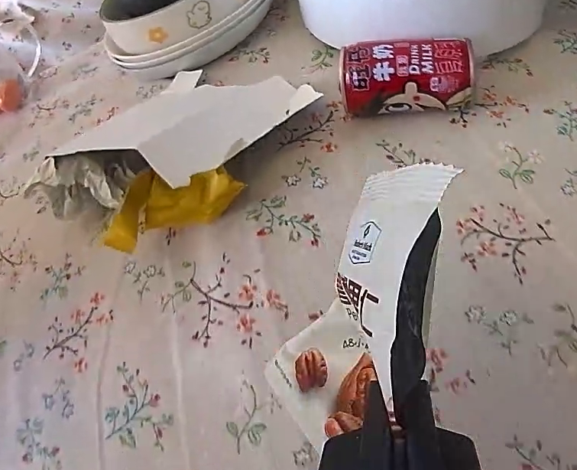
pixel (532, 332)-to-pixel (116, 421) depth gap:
1.4 inches
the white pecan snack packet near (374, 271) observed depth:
4.8 inches
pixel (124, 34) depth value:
14.5 inches
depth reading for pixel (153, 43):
14.4 inches
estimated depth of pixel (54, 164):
11.4 inches
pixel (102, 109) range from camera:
16.4 inches
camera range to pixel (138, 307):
11.0 inches
